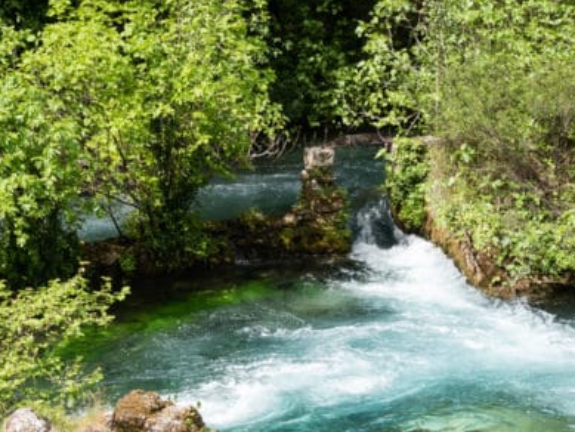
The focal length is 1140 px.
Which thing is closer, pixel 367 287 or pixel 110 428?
pixel 110 428

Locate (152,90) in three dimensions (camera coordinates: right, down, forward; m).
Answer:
(-1.62, -1.50, 13.65)

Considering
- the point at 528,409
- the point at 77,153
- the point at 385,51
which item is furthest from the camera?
the point at 385,51

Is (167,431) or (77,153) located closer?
(167,431)

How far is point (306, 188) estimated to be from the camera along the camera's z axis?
1594 cm

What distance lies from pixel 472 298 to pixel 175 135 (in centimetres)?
417

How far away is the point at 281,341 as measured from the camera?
1261 cm

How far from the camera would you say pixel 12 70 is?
1363cm

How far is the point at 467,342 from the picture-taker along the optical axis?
12.6 m

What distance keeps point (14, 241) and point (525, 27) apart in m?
7.19

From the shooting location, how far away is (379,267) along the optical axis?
50.6 ft

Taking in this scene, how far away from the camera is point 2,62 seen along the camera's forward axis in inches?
538

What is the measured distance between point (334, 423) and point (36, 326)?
3500 millimetres

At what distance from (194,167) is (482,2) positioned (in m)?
4.44

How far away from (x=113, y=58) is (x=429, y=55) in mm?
4405

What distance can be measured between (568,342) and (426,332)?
60.8 inches

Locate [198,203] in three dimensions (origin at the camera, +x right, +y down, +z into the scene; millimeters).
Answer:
(-1431, -198, 18243)

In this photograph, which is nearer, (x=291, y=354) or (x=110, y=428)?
(x=110, y=428)

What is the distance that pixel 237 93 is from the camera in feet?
46.7

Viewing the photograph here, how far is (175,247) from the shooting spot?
14.8 metres

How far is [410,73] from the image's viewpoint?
15.4m

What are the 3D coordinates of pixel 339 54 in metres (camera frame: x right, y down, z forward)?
(1.06, -3.35, 23.79)

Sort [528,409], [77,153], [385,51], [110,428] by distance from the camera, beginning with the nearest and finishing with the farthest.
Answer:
[110,428] < [528,409] < [77,153] < [385,51]
